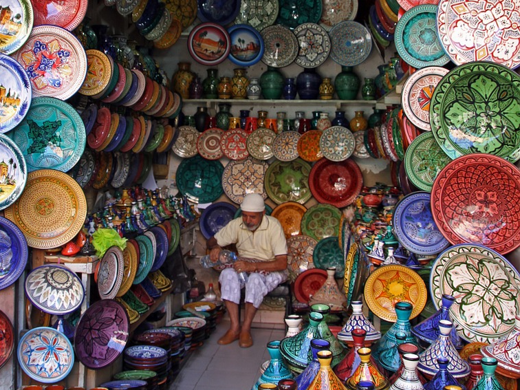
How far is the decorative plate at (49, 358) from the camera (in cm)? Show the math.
Endpoints: (17, 355), (74, 355)
Physical size ~ 25.5 cm
Apparent size = 74 - 17 = 57 px
Focal length ~ 620 px
Depth = focal length * physical size / apparent size = 620 * 25.5 / 57 = 277.4 cm
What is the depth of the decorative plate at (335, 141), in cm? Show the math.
Endpoints: (319, 143), (355, 143)
Physical size ~ 29.5 cm
Apparent size = 355 - 319 = 36 px
Depth = focal length * physical size / apparent size = 620 * 29.5 / 36 = 508.1 cm
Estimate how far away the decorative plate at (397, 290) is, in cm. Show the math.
Endpoints: (364, 293), (427, 293)
Physical size ~ 31.7 cm
Apparent size = 427 - 364 = 63 px
Depth = focal length * physical size / apparent size = 620 * 31.7 / 63 = 312.0 cm
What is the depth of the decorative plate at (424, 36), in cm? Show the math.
Endpoints: (411, 7), (425, 66)
Physical size ~ 28.9 cm
Apparent size = sqrt((425 - 411)**2 + (66 - 7)**2) = 61 px
Depth = focal length * physical size / apparent size = 620 * 28.9 / 61 = 293.7 cm
